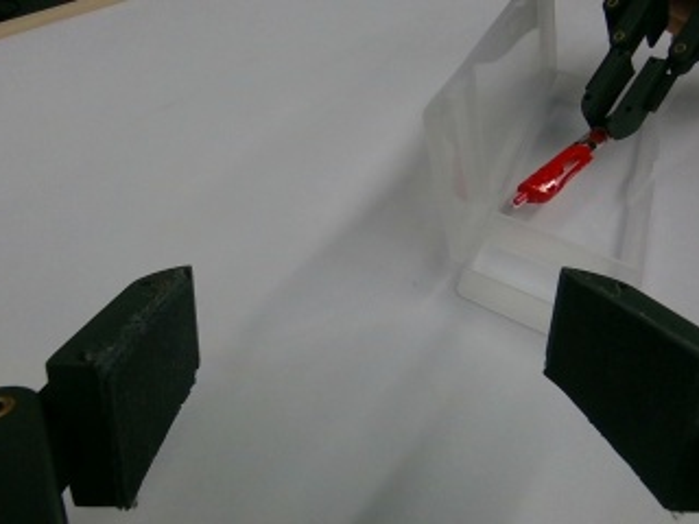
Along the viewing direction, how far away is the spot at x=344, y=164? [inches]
around 11.1 inches
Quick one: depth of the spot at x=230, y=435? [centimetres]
around 17.5 centimetres
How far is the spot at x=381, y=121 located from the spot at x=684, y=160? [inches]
around 7.8 inches
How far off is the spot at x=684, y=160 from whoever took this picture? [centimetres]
around 31.3 centimetres
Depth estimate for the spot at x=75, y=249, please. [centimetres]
around 22.4 centimetres
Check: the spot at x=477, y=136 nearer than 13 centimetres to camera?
no
